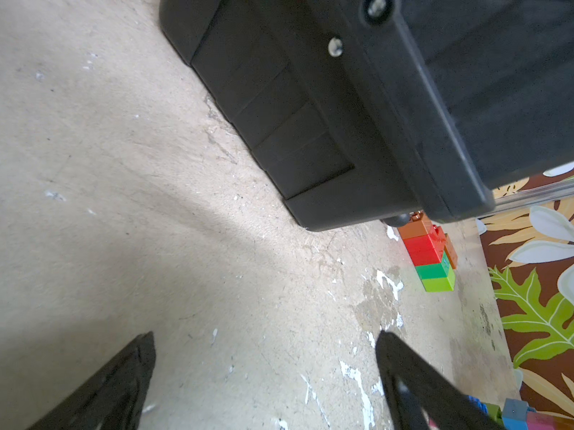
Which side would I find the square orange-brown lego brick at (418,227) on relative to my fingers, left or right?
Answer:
That's right.
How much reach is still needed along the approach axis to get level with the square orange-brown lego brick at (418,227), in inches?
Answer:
Approx. 7.9 in.
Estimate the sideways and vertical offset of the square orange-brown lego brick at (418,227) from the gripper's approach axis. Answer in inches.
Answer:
Shift 7.5 in right and 2.6 in down.
